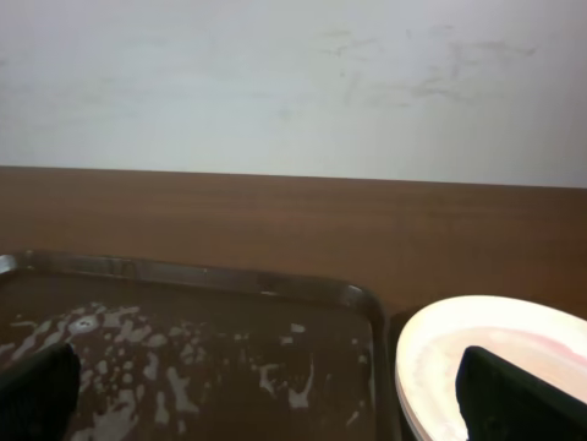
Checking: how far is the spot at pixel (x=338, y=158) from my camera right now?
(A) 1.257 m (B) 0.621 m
(B) 0.621 m
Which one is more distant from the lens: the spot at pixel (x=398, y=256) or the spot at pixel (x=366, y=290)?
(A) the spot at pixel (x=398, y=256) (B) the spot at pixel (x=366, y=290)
(A) the spot at pixel (x=398, y=256)
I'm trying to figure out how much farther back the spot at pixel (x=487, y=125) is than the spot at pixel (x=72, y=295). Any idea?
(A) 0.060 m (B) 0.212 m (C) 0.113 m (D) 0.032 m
(B) 0.212 m
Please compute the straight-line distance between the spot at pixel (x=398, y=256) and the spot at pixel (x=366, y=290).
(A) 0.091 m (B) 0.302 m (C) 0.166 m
(A) 0.091 m
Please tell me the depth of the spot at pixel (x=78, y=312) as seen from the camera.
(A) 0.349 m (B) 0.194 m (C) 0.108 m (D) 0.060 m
(A) 0.349 m
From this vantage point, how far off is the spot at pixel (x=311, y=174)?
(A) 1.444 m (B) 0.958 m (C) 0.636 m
(C) 0.636 m
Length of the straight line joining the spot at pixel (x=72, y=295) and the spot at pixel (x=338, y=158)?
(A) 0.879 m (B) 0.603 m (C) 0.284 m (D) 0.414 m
(D) 0.414 m
